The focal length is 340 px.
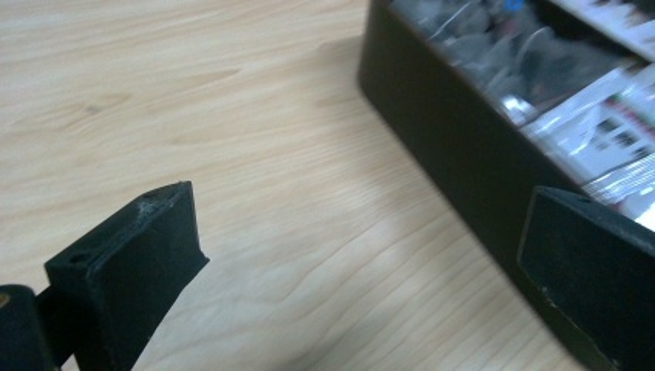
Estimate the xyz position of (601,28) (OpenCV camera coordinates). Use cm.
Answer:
(16.4, -9.4, 19.9)

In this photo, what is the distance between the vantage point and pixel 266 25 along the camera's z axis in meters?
0.27

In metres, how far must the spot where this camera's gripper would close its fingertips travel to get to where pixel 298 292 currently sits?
0.06

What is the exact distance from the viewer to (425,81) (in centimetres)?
16.7

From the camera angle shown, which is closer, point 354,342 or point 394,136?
point 354,342

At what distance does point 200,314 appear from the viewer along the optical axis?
0.459ft

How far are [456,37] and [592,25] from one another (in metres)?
0.09

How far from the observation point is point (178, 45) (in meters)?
0.25

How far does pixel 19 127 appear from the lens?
0.629 ft

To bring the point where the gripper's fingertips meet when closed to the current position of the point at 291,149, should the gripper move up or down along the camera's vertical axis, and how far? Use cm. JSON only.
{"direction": "up", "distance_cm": 2.9}

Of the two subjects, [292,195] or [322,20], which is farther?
[322,20]

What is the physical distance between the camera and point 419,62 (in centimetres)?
16.6

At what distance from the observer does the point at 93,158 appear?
183 millimetres

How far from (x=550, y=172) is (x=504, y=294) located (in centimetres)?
6.4

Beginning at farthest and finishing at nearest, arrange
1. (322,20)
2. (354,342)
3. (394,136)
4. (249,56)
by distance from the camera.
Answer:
(322,20) > (249,56) > (394,136) > (354,342)

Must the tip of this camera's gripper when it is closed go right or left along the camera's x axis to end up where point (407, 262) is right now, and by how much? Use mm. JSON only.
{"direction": "right", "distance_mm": 28}

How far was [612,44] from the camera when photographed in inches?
7.58

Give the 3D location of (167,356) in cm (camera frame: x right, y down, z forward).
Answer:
(-6.2, 6.6, 13.0)

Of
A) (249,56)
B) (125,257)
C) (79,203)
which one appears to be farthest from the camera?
(249,56)

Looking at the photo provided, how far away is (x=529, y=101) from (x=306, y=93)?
131 millimetres

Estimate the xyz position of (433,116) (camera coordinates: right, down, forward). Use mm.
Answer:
(54, -35, 171)

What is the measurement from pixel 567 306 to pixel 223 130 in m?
0.18

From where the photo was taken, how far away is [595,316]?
0.07 metres

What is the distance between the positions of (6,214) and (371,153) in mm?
187

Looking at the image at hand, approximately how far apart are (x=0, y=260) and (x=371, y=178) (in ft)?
0.58

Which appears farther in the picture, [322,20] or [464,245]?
[322,20]

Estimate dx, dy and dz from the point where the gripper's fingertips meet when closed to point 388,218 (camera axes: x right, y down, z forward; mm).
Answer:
(22, 9, 59)
